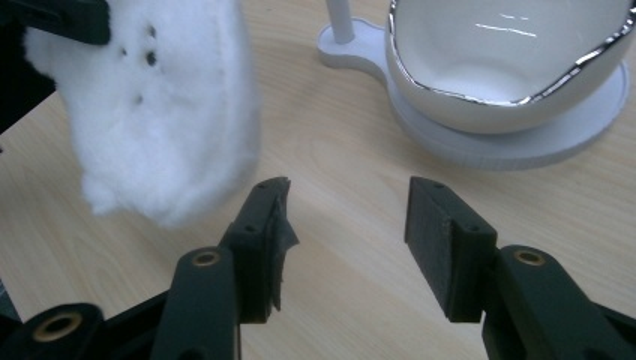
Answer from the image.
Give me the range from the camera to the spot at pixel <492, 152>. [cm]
22.3 cm
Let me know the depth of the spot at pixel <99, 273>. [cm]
26.9 cm
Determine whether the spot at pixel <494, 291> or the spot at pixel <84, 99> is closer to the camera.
the spot at pixel <494, 291>
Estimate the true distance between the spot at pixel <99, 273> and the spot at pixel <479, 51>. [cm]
35.3 cm
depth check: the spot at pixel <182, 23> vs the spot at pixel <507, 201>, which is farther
the spot at pixel <507, 201>
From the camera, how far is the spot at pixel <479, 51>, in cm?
24.9 cm
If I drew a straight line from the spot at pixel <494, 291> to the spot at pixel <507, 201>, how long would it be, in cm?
17.2 cm
